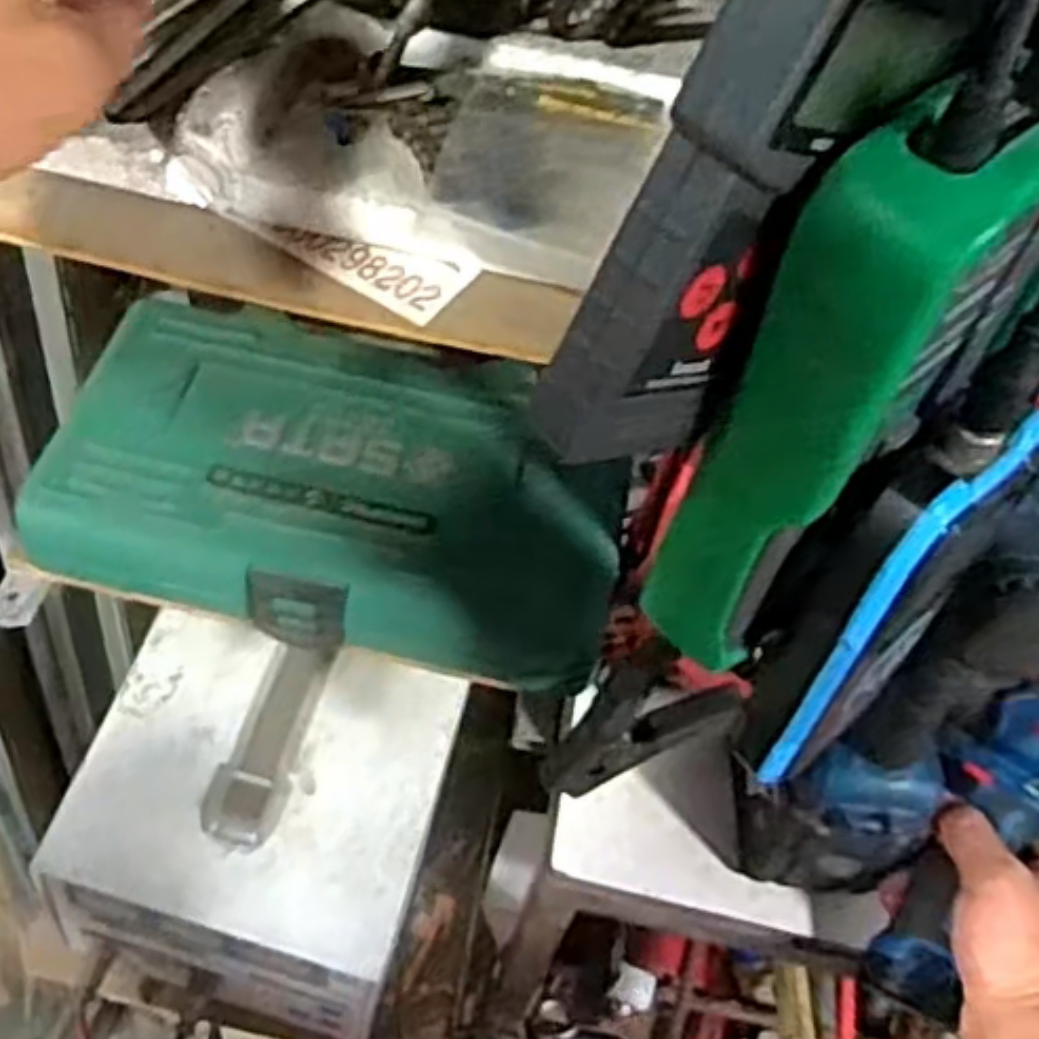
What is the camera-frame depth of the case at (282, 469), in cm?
59.3
